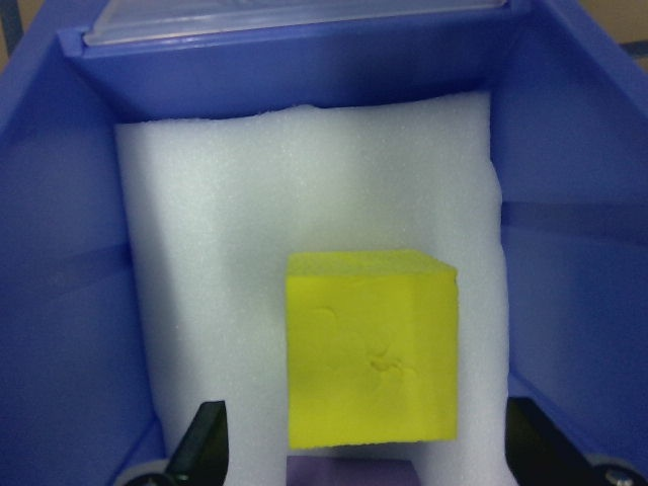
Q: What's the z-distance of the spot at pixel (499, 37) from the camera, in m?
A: 0.187 meters.
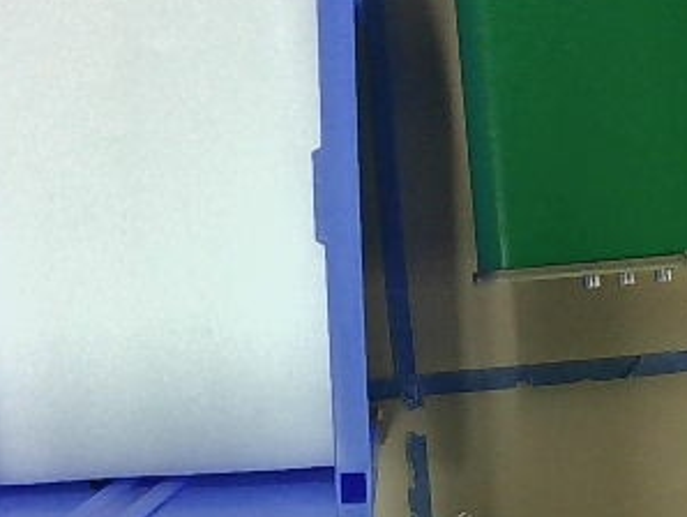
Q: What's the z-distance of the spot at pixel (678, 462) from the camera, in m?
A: 0.473 meters.
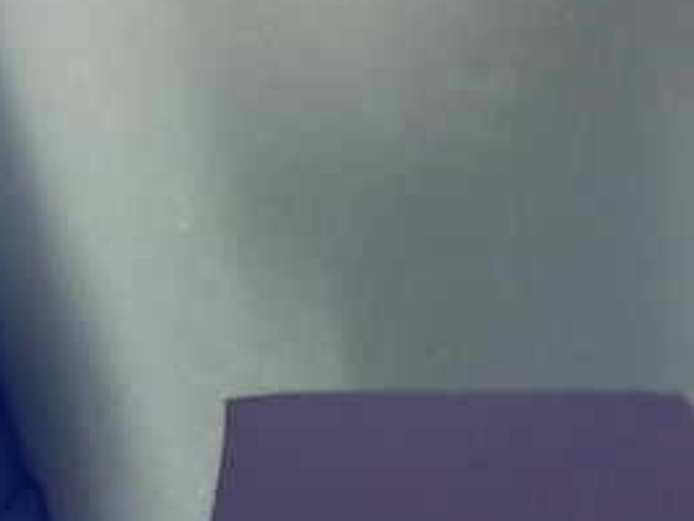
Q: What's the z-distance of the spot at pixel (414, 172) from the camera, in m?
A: 0.225 meters.
